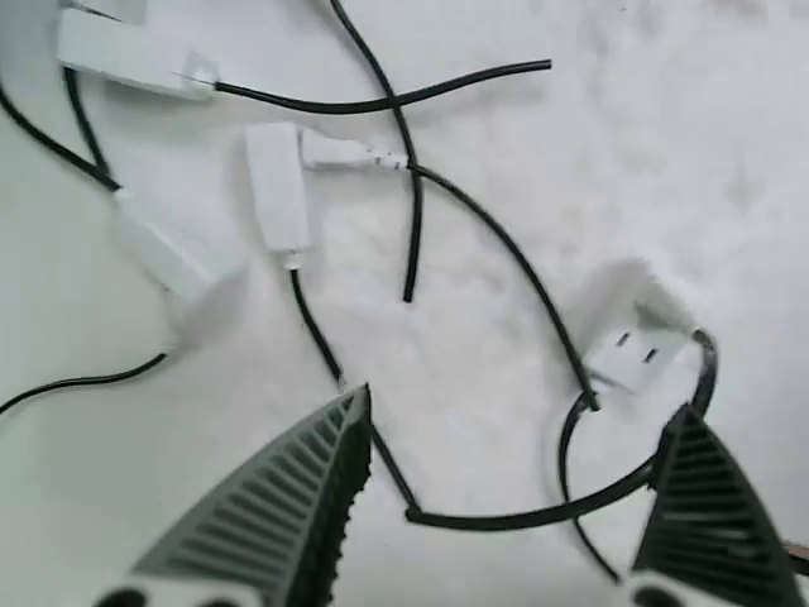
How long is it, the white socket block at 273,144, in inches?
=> 2.1 inches
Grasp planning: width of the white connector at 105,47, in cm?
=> 2.4 centimeters
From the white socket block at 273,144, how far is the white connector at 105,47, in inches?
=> 3.0 inches
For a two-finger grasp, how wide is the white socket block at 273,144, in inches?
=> 0.9 inches
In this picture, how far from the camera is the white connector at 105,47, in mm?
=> 233 millimeters
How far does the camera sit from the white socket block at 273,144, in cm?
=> 24.3 centimeters
